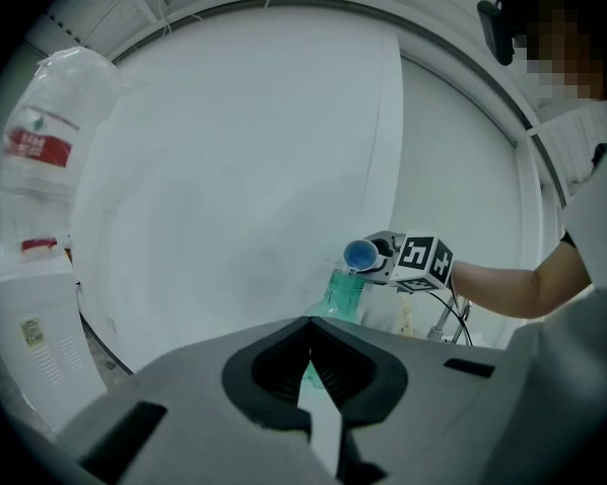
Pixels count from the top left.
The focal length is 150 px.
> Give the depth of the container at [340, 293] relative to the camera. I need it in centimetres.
about 26 cm
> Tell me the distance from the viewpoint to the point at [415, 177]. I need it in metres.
about 0.52 m
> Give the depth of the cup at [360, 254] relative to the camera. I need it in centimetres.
about 33 cm
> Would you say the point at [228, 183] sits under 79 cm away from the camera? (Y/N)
Y
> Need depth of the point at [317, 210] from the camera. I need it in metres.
about 0.40 m
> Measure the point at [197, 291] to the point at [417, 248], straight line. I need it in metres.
about 0.55 m
